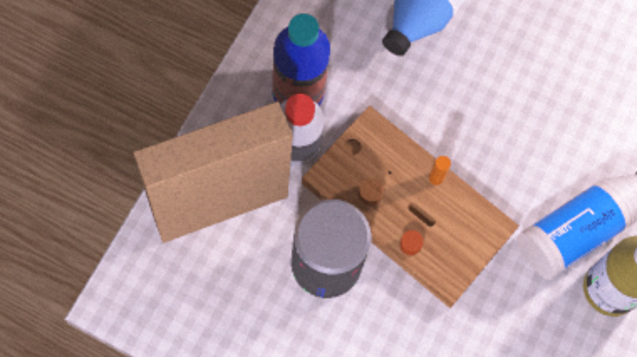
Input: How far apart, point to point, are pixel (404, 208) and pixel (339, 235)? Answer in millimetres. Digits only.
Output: 131
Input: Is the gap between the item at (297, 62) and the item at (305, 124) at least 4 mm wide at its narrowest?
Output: yes
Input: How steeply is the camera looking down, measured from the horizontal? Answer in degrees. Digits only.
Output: 71
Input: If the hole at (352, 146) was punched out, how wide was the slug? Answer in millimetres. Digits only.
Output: 19
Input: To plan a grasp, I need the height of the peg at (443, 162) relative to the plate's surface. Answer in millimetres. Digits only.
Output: 48
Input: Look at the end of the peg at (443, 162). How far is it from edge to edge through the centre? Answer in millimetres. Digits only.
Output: 16
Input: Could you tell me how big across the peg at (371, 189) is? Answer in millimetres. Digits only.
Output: 25
